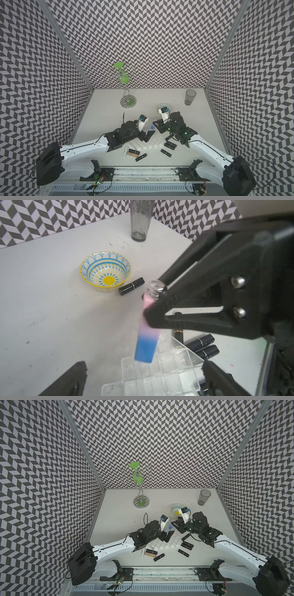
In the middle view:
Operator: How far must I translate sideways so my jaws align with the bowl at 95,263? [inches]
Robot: left by 4.6in
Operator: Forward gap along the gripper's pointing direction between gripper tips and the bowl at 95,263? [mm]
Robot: approx. 262mm
